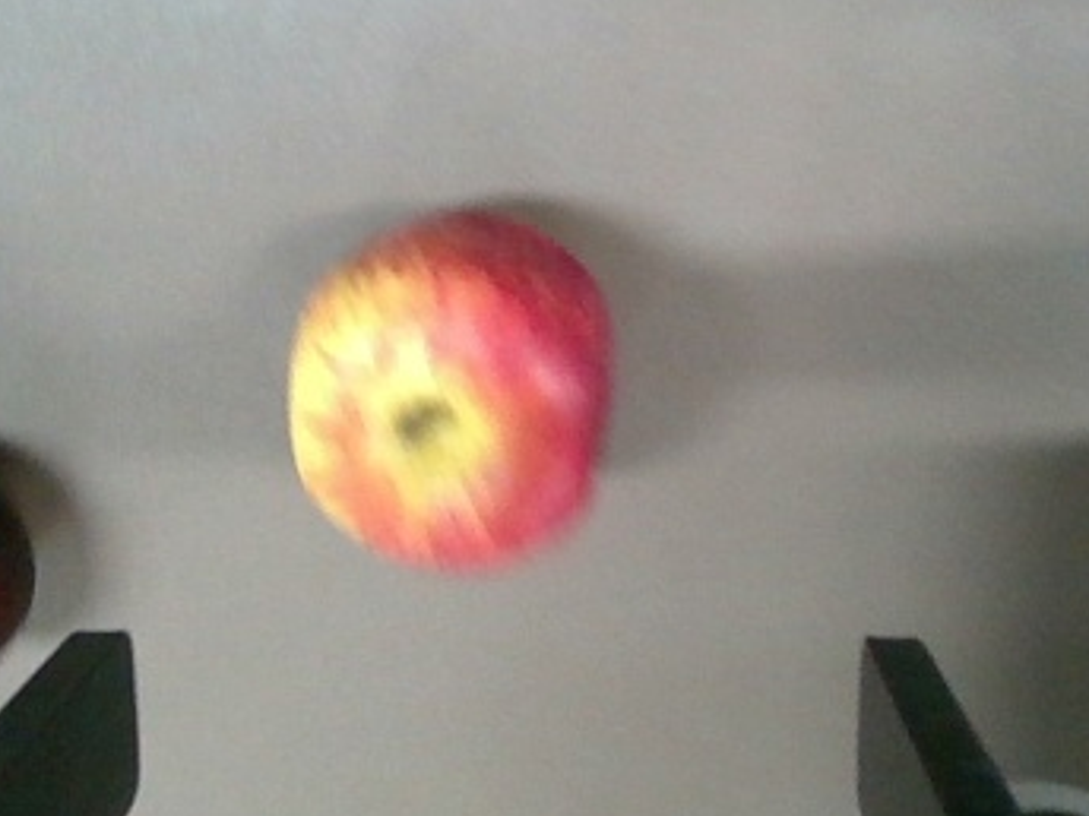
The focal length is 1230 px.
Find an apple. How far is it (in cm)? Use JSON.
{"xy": [454, 352], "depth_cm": 23.7}
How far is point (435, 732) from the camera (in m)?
0.335
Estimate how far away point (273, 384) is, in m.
0.313
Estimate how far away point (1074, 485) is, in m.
0.296
